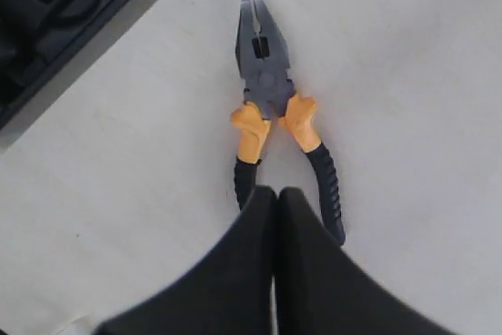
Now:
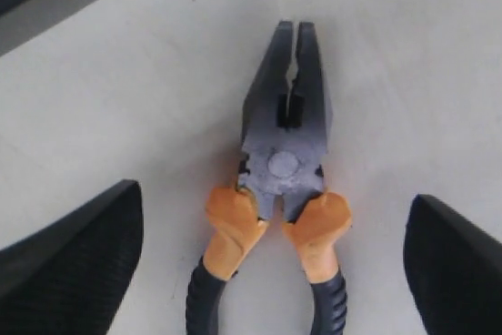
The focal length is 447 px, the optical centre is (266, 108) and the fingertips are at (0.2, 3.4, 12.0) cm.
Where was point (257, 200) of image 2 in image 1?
[258, 107]
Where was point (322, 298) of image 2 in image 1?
[315, 161]
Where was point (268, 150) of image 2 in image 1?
[256, 74]
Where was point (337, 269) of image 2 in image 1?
[320, 141]
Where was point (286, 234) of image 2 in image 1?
[282, 125]
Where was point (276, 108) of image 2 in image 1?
[252, 48]
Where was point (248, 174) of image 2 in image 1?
[248, 91]
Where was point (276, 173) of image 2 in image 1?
[264, 86]
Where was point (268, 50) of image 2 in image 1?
[240, 18]
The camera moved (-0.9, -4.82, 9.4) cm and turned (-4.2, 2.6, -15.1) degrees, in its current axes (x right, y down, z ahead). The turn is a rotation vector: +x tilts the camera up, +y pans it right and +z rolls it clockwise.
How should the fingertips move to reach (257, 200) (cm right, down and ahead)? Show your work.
Match in image 1: (258, 107)
Lens distortion: small
With the camera's turn undone = (258, 107) rotated by (4.2, -2.6, 15.1) degrees = (243, 70)
Disparity in y = 70 - 200 = -130 px
Pixels from centre = 70 - 108 = -38 px
Depth = (focal length * move down - pixels from centre * move ahead) / disparity = (447 * (-4.82) - (-38) * 9.4) / (-130) = (-2154.54 - (-357.2)) / (-130) = -1797.34 / (-130) = 13.8 cm
Right of the camera = (x - centre x) * depth / focal length = (257 - 266) * 13.8 / 447 = -0.3 cm
Down from the camera = (y - centre y) * depth / focal length = (200 - 108) * 13.8 / 447 = 2.8 cm
From the fingertips = (right, down, depth) - fingertips = (-0.3, 2.8, 13.8) - (0.2, 3.4, 12.0) = (-0.5, -0.6, 1.8) cm
Between the fingers? no
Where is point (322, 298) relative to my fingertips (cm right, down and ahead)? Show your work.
Match in image 1: (315, 161)
Lens distortion: small
With the camera's turn undone = (315, 161) rotated by (4.2, -2.6, 15.1) degrees = (283, 136)
Disparity in y = 136 - 298 = -162 px
Pixels from centre = 136 - 108 = 28 px
Depth = (focal length * move down - pixels from centre * move ahead) / disparity = (447 * (-4.82) - 28 * 9.4) / (-162) = (-2154.54 - 263.2) / (-162) = -2417.74 / (-162) = 14.9 cm
Right of the camera = (x - centre x) * depth / focal length = (322 - 266) * 14.9 / 447 = 1.9 cm
Down from the camera = (y - centre y) * depth / focal length = (298 - 108) * 14.9 / 447 = 6.3 cm
From the fingertips = (right, down, depth) - fingertips = (1.9, 6.3, 14.9) - (0.2, 3.4, 12.0) = (1.7, 2.9, 2.9) cm
Between the fingers? no
